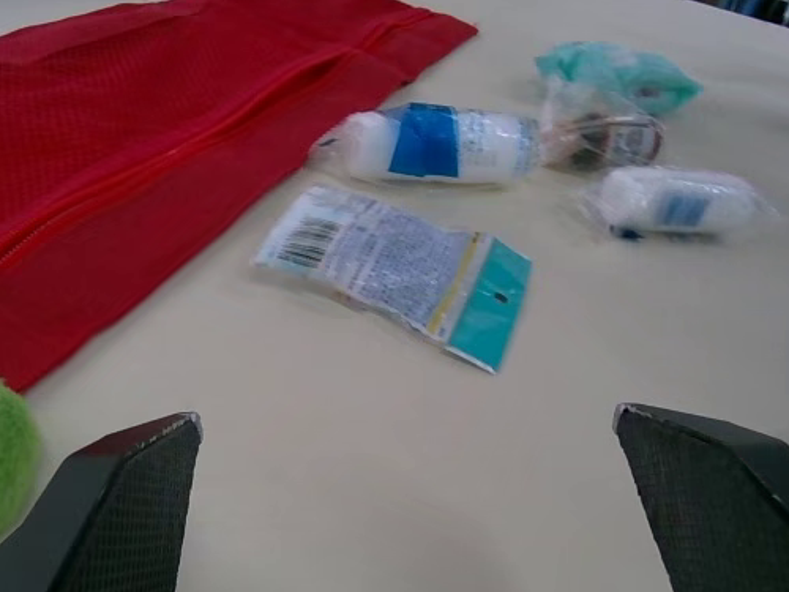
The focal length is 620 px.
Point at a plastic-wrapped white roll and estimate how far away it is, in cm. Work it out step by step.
Position in the image: (639, 199)
Opposite edges: (677, 233), (680, 170)
Size in the image = sqrt((680 - 677)**2 + (233 - 170)**2) = 63 px
True size ~ 2.8 cm
Distance from the camera = focal length * true size / size in the image = 620 * 2.8 / 63 = 27.6 cm
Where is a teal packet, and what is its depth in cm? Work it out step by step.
Position in the image: (646, 78)
Opposite edges: (552, 51), (693, 97)
Size in the image = sqrt((693 - 552)**2 + (97 - 51)**2) = 148 px
True size ~ 8.5 cm
Distance from the camera = focal length * true size / size in the image = 620 * 8.5 / 148 = 35.6 cm
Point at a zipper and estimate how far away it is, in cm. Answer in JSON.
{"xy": [120, 183], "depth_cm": 22.8}
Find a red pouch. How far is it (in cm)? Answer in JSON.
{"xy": [40, 171], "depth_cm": 22.9}
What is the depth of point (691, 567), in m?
0.080
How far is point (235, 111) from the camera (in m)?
0.284
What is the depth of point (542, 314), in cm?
22.6
